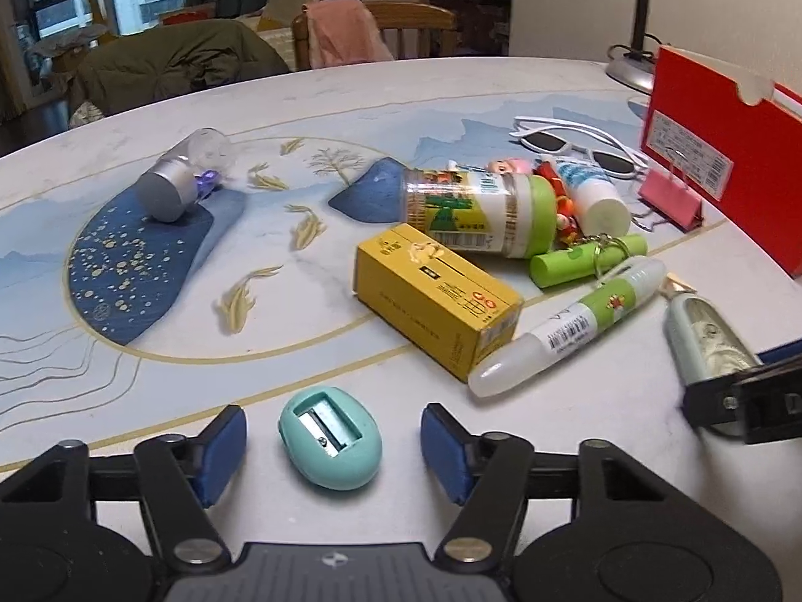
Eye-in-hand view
true width of the yellow carton - 4.2 cm
camera-to-yellow carton distance - 17.6 cm
